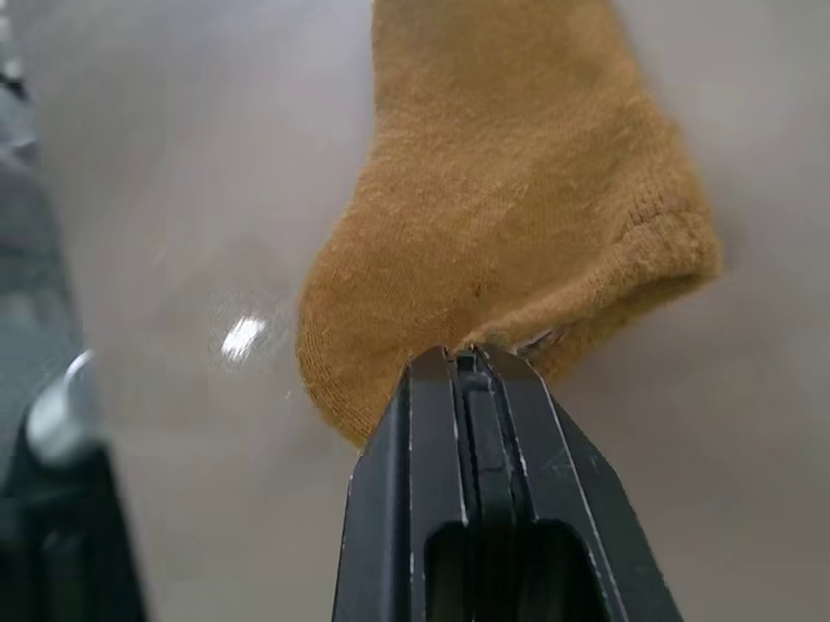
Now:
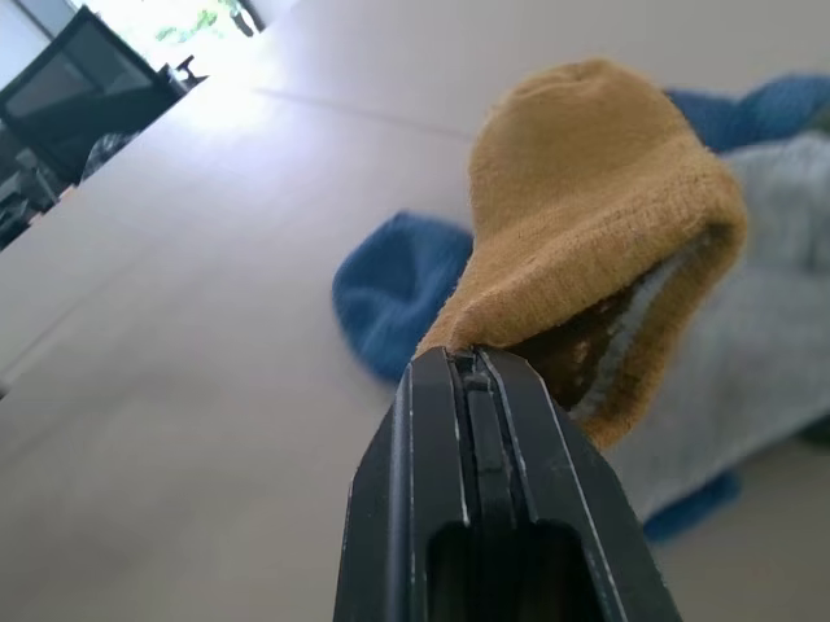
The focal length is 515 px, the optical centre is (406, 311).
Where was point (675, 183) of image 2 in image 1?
moved
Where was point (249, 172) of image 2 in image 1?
out of view
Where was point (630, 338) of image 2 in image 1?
moved
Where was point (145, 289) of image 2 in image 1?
out of view
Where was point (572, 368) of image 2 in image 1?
moved
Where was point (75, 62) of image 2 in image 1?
out of view
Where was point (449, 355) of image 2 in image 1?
on the gripper
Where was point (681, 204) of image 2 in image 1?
moved
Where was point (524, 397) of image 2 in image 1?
on the gripper
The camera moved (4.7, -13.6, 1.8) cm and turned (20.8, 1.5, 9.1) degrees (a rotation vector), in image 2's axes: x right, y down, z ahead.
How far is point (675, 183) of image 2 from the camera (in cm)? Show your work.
Match in image 1: it moved, so can't triangulate
Depth by eye ≈ 8.9 cm
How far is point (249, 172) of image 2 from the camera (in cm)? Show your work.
Match in image 1: out of view, so can't triangulate
Depth by eye ≈ 40.2 cm
